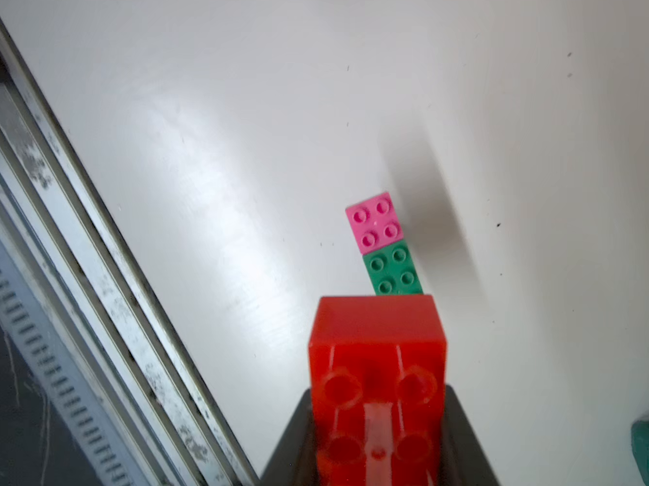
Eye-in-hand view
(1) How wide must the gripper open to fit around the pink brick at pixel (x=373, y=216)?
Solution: That'd be about 1.3 in.
